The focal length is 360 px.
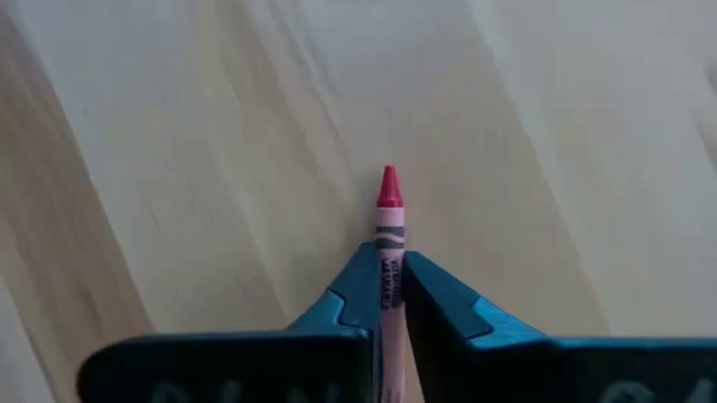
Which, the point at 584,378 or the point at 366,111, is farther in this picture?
the point at 366,111

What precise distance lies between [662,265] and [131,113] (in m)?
0.164

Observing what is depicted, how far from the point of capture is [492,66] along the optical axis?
0.103 metres

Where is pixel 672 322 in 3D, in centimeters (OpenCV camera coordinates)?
(8.7, 3.4, 10.2)

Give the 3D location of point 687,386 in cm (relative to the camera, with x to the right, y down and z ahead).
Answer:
(3.4, 1.9, 3.8)

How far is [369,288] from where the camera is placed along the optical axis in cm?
7.7

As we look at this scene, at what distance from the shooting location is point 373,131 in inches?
4.20

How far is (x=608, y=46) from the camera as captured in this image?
10.0 centimetres

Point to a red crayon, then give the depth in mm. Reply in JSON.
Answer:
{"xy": [388, 218], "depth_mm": 100}

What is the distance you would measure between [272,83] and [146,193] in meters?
0.053

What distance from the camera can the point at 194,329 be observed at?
115mm

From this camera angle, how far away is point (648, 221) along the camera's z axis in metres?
0.101

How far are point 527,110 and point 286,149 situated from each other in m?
0.071

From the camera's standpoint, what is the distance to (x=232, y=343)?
1.40 inches

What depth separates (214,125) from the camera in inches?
4.36

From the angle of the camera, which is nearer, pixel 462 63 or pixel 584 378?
pixel 584 378

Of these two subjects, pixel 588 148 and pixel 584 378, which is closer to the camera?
pixel 584 378

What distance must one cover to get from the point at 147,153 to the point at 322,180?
5.6 cm
